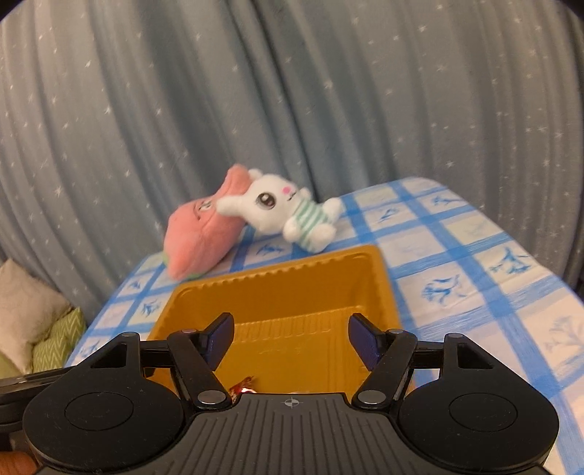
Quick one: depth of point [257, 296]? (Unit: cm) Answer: 32.7 cm.
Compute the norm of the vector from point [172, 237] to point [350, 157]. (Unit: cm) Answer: 41.7 cm.
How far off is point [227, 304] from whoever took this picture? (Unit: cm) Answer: 33.9 cm.
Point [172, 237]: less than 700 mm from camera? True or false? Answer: True.
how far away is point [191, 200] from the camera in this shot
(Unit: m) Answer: 0.703 m.
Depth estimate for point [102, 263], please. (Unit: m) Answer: 0.776 m.
